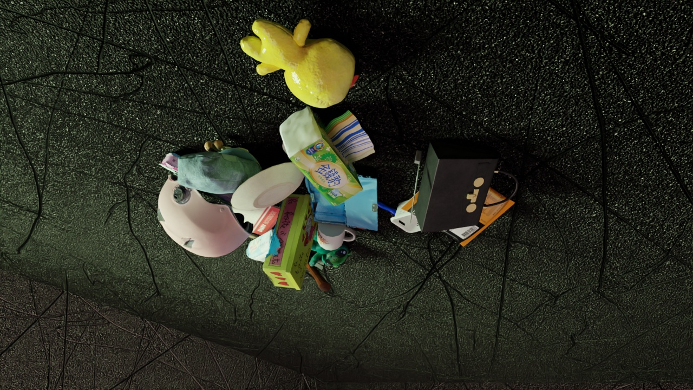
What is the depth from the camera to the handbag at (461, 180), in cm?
102.5
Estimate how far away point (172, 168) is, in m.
1.230
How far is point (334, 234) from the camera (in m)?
1.312
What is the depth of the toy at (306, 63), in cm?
80.8
